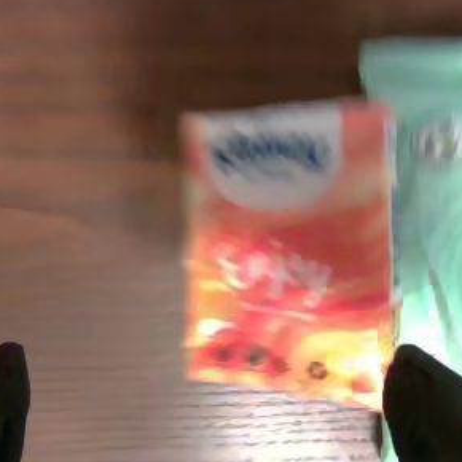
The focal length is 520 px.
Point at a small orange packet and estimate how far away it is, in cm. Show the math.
Pixel: (289, 164)
Edges: (288, 106), (290, 391)
Apparent size = sqrt((290 - 288)**2 + (391 - 106)**2) = 285 px
True size ~ 7.3 cm
Depth = focal length * true size / apparent size = 520 * 7.3 / 285 = 13.3 cm
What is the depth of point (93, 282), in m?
0.168
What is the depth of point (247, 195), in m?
0.129
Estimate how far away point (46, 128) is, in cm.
16.6
